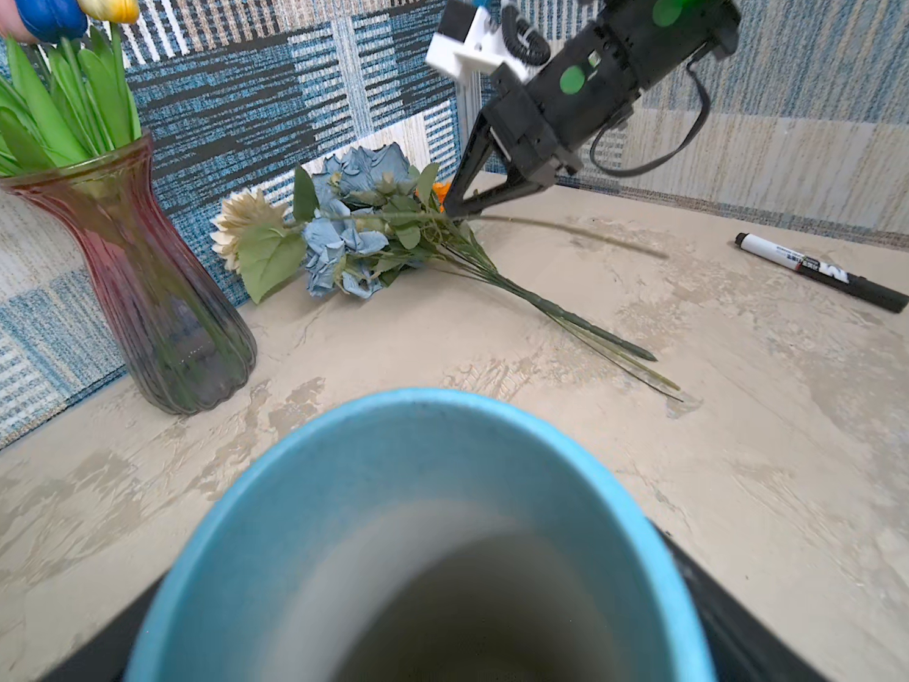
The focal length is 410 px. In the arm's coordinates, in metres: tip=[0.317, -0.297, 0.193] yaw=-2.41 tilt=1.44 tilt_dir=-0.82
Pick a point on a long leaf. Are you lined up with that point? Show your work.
Long leaf: pixel (63, 146)
Spot straight below the gripper: below the picture
Gap right in the picture ≈ -0.246 m
Gap up in the picture ≈ 0.233 m
Picture right, in the arm's axes = (cos(yaw), sin(yaw)) = (cos(-2.41), sin(-2.41)) = (-0.744, -0.668)
Picture up, in the arm's axes = (-sin(yaw), cos(yaw)) = (0.668, -0.744)
Move = gap right · picture right + gap up · picture up = -0.246 · (-0.744, -0.668) + 0.233 · (0.668, -0.744) = (0.339, -0.009) m
New position = tip + move = (0.317, -0.297) + (0.339, -0.009) = (0.656, -0.306) m
Length of the move = √(0.339² + (-0.009)²) = 0.339 m
Lined up (within 0.02 m)? 0.339 ≥ 0.02, so no
